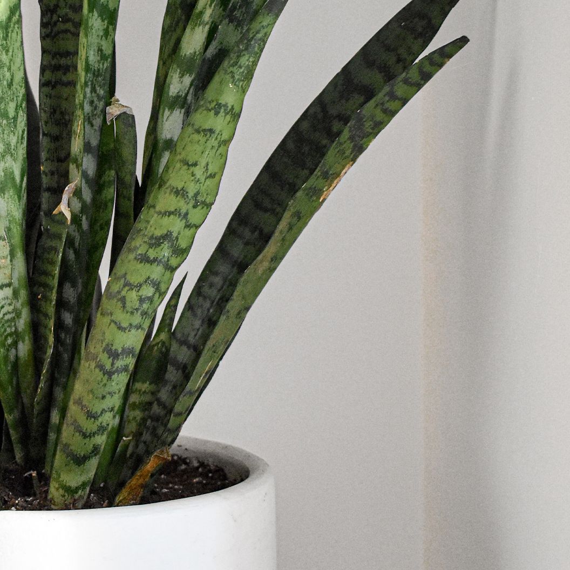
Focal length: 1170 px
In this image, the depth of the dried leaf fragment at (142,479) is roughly 613 millimeters.
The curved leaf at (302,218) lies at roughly 588 millimeters from the camera.
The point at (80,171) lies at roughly 625 millimeters from the camera.
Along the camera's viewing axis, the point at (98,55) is 621 millimeters out.
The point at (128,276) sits 570 millimeters from the camera.
